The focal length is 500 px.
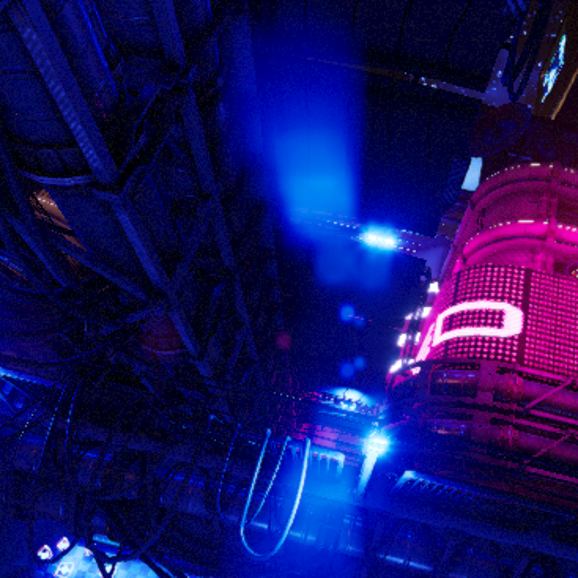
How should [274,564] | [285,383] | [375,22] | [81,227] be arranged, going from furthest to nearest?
[285,383] > [274,564] > [375,22] > [81,227]

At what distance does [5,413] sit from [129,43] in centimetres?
790

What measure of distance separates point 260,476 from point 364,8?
29.2ft

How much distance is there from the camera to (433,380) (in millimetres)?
22731

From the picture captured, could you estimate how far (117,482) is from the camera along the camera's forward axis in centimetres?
1141

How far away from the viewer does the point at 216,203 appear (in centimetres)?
989

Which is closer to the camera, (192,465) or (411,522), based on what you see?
(192,465)

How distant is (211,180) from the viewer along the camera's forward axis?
30.9ft

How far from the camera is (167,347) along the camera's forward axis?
1092 cm

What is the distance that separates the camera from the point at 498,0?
8.04 metres

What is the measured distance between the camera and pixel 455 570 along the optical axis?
1001 centimetres

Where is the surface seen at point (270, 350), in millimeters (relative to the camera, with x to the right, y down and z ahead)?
(-605, 2349, 18650)

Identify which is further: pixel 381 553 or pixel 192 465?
pixel 381 553

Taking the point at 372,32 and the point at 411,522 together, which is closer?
the point at 372,32

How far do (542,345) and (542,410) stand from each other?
387 cm

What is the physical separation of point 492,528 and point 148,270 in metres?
8.20

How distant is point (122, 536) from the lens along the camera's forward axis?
11.7 metres

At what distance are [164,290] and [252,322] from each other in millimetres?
6981

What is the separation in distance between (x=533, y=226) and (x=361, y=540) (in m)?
23.9

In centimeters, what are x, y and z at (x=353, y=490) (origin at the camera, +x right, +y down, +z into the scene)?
(134, 416, 987)

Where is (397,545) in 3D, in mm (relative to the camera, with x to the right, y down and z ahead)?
(2390, 5658, 10315)

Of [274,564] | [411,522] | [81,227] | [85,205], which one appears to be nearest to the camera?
[85,205]

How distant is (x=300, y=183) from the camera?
12.9 metres
